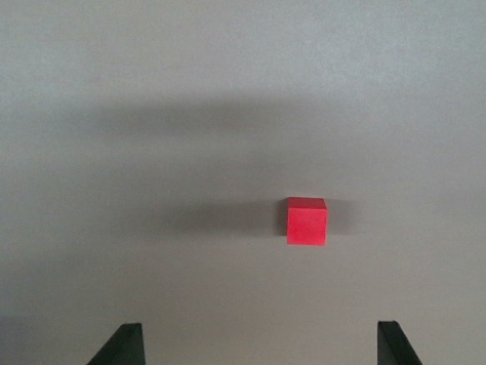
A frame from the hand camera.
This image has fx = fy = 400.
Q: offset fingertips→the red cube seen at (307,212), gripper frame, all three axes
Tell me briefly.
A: 0.030 metres right, 0.012 metres up and 0.193 metres forward.
